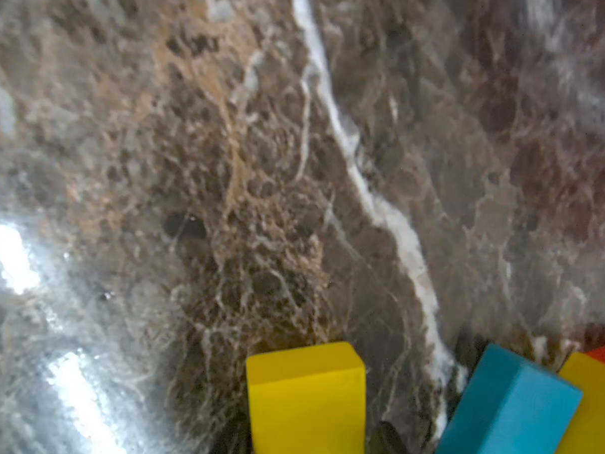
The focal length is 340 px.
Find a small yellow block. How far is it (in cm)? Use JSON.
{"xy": [306, 445], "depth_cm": 8.5}
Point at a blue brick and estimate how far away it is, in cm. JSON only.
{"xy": [502, 434], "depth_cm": 10.3}
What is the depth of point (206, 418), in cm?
9.4
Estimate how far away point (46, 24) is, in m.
0.071
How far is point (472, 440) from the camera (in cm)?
10.6
